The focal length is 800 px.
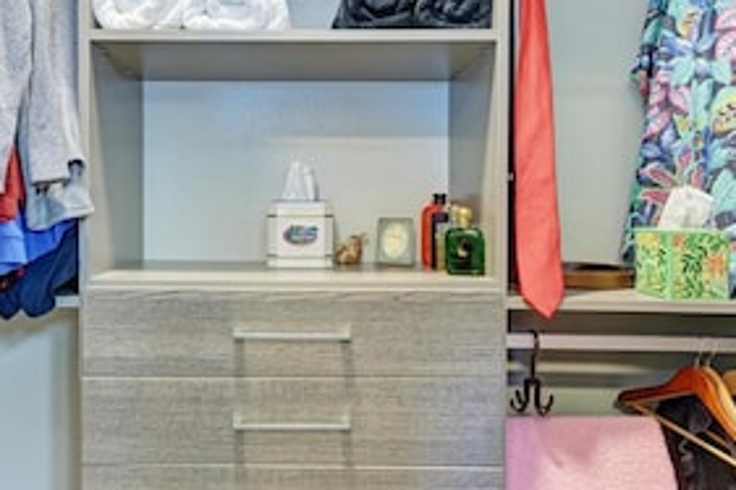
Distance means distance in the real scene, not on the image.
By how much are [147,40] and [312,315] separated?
0.50 metres

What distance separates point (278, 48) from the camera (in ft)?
4.31

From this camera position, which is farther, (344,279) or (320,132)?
(320,132)

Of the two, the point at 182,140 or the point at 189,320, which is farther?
the point at 182,140

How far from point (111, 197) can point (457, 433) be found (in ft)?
2.30

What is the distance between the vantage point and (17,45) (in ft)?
3.54

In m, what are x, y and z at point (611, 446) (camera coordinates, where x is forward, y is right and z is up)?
(1.40, 0.41, -0.34)

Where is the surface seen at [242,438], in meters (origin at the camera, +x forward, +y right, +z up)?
(1.24, -0.20, -0.29)

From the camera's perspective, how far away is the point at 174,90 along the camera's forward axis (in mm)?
1654

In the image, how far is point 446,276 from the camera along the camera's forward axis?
1354mm

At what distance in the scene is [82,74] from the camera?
1215 millimetres

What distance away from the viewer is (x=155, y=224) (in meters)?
1.67

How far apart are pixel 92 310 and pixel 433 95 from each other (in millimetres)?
839

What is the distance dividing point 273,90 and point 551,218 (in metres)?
0.70

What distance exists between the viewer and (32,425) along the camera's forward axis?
1.74m

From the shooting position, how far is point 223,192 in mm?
1678

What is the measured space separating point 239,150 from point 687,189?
34.2 inches

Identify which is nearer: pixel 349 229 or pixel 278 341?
pixel 278 341

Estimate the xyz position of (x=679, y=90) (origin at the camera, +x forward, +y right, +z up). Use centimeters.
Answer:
(149, 57, 29)

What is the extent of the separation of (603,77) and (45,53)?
1.12 metres

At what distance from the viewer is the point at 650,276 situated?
4.33 ft
